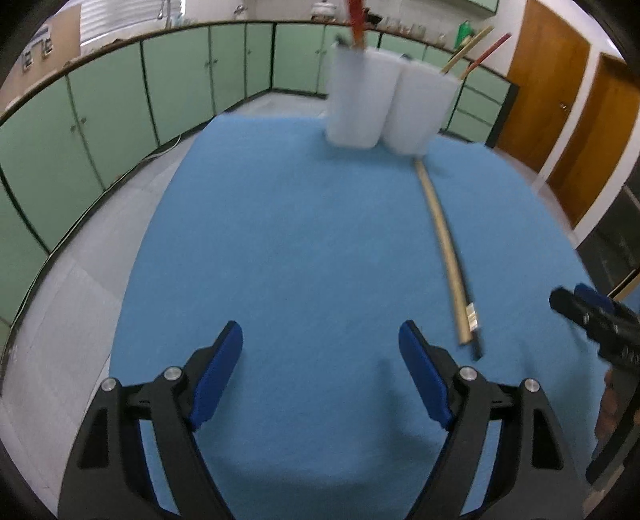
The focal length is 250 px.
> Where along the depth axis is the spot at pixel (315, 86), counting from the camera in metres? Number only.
1.827
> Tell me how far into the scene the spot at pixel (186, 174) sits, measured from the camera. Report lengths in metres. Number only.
0.216
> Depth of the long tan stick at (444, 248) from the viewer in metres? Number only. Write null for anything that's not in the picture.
0.184
